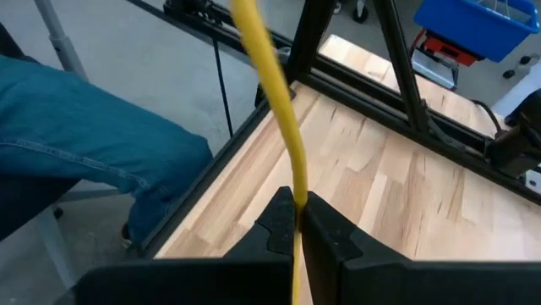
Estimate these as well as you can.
Estimate depth: the surface at (295, 42). Answer in centimetres. Roughly is fine.
43cm
How much more remote from the camera is the surface at (344, 53) than the surface at (71, 122) in centimetres? Roughly is fine.
8cm
The surface at (30, 48) vs the surface at (121, 151): is the first one farther from the camera? True or false?
true
Depth to the surface at (205, 110), please. Answer in centimetres. Roughly is fine.
140cm
Check whether the distance from the camera to the surface at (180, 233) is below 10cm. True or false?
false
Judging from the image, how far is the surface at (205, 110) from the surface at (344, 53) in centimetres? Roughly is fine.
97cm
What's the 3D distance the surface at (121, 151) to the surface at (295, 42) in centimetres? Roughly is fine.
35cm
